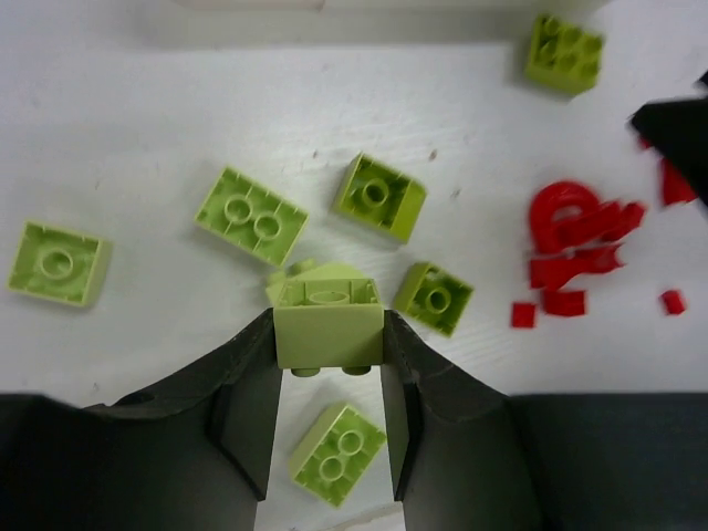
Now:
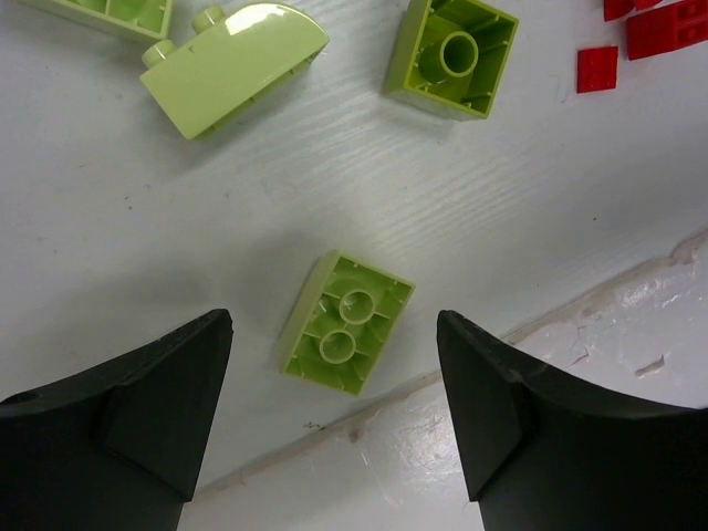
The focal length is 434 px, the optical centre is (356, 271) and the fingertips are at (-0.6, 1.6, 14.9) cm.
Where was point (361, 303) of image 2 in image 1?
[352, 441]
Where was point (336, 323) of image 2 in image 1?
[333, 452]
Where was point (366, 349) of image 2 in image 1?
[349, 475]
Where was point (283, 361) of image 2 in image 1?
[292, 473]
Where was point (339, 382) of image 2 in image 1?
[327, 495]
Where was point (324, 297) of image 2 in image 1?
[330, 432]
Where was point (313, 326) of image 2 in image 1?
[318, 451]
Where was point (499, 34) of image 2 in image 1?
[462, 294]
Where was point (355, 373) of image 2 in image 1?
[339, 491]
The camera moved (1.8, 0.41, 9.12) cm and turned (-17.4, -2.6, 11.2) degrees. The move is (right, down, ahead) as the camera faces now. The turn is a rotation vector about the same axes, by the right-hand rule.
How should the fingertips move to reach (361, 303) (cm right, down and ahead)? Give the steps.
Match in image 1: (352, 441)
Lens distortion: small
With the camera's turn undone = (352, 441) rotated by (17.4, 2.6, -11.2) degrees = (390, 298)
Disparity in x = 390 - 361 = 29 px
Pixels from centre = 390 - 356 = 34 px
Depth = (focal length * move right - pixels from centre * move ahead) / disparity = (434 * 1.8 - 34 * 9.12) / 29 = (781.2 - 310.08) / 29 = 471.12 / 29 = 16.2 cm
Right of the camera = (x - centre x) * depth / focal length = (361 - 356) * 16.2 / 434 = 0.2 cm
Down from the camera = (y - centre y) * depth / focal length = (303 - 271) * 16.2 / 434 = 1.2 cm
From the fingertips = (right, down, depth) - fingertips = (0.2, 1.2, 16.2) - (-0.6, 1.6, 14.9) = (0.8, -0.4, 1.3) cm
Between the fingers? maybe
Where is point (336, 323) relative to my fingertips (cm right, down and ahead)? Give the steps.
Match in image 1: (333, 452)
Lens distortion: small
With the camera's turn undone = (333, 452) rotated by (17.4, 2.6, -11.2) degrees = (374, 311)
Disparity in x = 374 - 336 = 38 px
Pixels from centre = 374 - 356 = 18 px
Depth = (focal length * move right - pixels from centre * move ahead) / disparity = (434 * 1.8 - 18 * 9.12) / 38 = (781.2 - 164.16) / 38 = 617.04 / 38 = 16.2 cm
Right of the camera = (x - centre x) * depth / focal length = (336 - 356) * 16.2 / 434 = -0.7 cm
Down from the camera = (y - centre y) * depth / focal length = (323 - 271) * 16.2 / 434 = 1.9 cm
From the fingertips = (right, down, depth) - fingertips = (-0.7, 1.9, 16.2) - (-0.6, 1.6, 14.9) = (-0.1, 0.3, 1.3) cm
Between the fingers? maybe
